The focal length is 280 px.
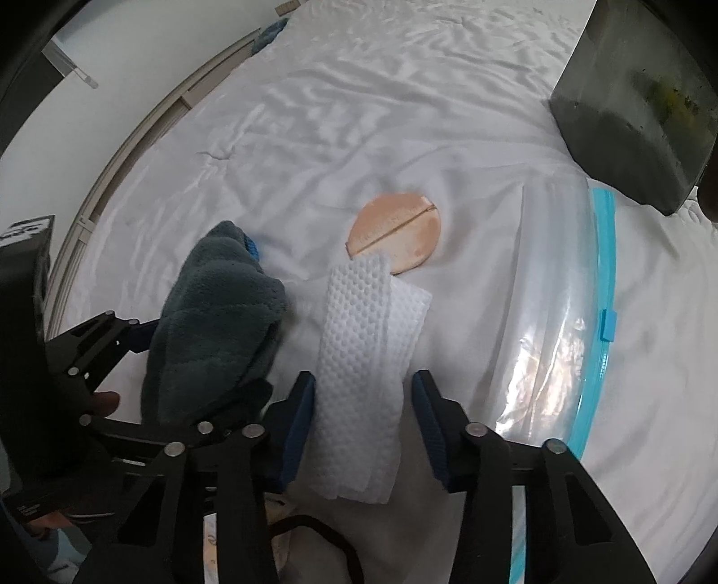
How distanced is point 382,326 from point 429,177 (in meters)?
0.10

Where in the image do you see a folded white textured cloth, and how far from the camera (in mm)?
(363,382), 113 mm

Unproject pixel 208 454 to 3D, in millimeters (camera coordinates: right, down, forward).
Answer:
(-43, 44, 63)

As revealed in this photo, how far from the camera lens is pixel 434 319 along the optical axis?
0.13 meters

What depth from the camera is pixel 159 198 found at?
29.7cm

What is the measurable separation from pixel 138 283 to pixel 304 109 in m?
0.26

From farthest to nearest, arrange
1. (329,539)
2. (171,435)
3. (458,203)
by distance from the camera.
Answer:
(458,203), (329,539), (171,435)

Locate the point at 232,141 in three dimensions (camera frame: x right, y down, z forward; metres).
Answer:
(-0.157, -0.197, 0.280)

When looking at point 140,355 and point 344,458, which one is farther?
point 140,355

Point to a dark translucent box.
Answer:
[637, 90]

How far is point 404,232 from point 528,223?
0.224ft

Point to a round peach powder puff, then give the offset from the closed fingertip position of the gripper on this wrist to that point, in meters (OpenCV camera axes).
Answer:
(397, 234), offset (0.019, -0.072, 0.016)

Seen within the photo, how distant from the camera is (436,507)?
9.3 cm

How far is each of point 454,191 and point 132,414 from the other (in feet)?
1.01

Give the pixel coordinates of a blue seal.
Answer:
(609, 326)

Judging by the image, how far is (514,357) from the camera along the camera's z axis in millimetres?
105

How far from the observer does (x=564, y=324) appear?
100 millimetres

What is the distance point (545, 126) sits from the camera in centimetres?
15.6

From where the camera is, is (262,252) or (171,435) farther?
(262,252)

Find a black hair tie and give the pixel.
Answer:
[313, 534]

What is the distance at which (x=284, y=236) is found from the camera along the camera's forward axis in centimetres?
17.8

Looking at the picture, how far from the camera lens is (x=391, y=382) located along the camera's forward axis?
0.11m
